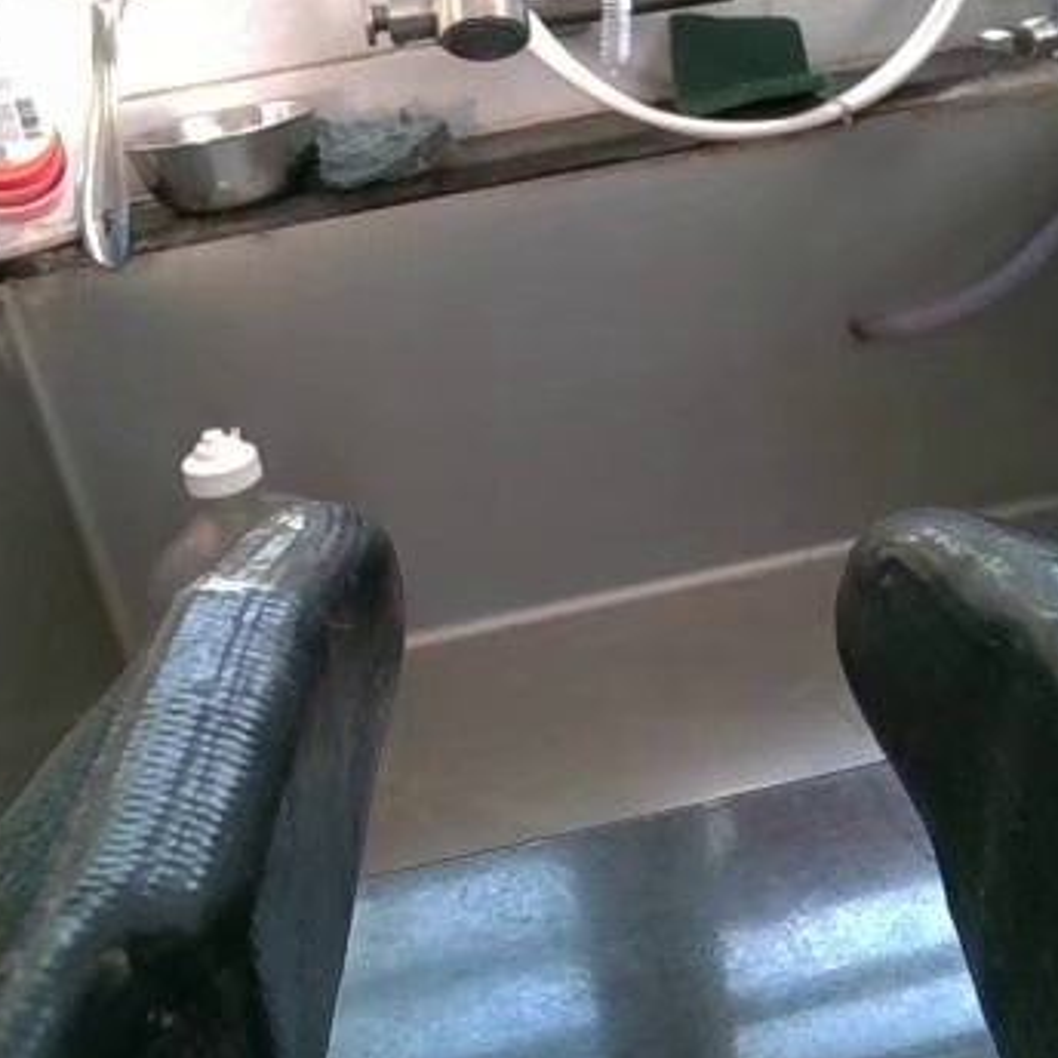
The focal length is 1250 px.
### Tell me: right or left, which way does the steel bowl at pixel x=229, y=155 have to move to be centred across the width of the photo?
right

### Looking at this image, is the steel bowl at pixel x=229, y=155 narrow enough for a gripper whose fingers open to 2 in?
no

